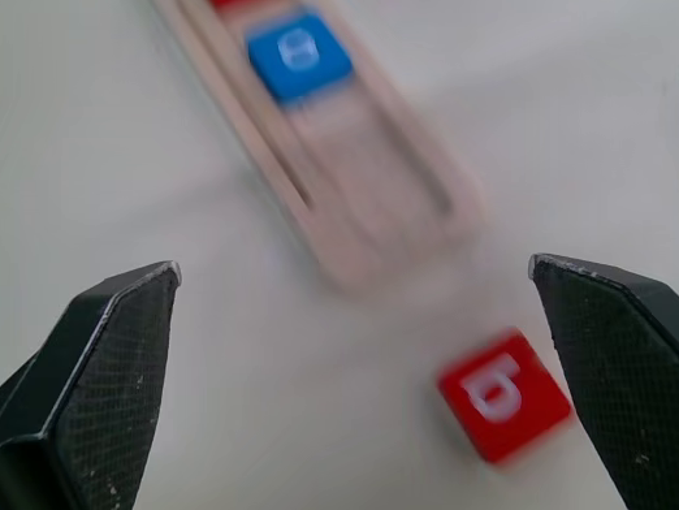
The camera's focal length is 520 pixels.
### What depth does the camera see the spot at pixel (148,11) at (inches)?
Roughly 7.6 inches.

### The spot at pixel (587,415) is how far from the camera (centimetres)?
Roughly 8.8 centimetres.

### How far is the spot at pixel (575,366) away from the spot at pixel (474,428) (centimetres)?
Roughly 5.5 centimetres.

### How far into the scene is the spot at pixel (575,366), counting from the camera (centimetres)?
Roughly 9.2 centimetres.

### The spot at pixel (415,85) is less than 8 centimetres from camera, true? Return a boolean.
False

